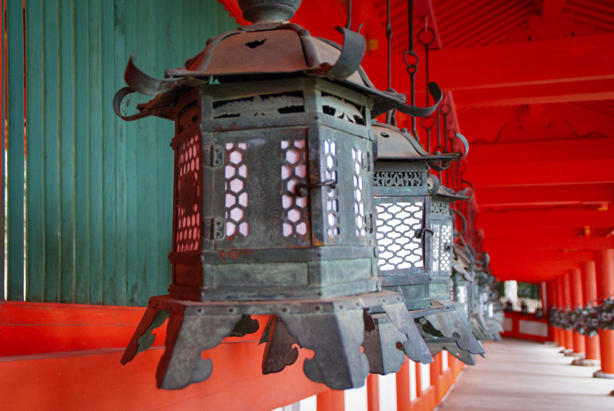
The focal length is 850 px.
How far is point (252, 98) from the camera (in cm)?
102.2
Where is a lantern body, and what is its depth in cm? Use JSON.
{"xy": [272, 192], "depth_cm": 99.5}
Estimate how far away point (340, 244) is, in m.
1.008
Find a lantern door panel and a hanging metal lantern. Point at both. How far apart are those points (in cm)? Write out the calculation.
Lantern door panel: at (263, 189), depth ≈ 99.6 cm
Hanging metal lantern: at (414, 235), depth ≈ 131.5 cm
Gap across the image ≈ 22.7 cm
Depth gap = 131.5 − 99.6 = 31.9 cm
Distance = √(gap across the image² + depth gap²) = √(22.7² + 31.9²) = 39.2 cm
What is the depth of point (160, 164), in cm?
167.9
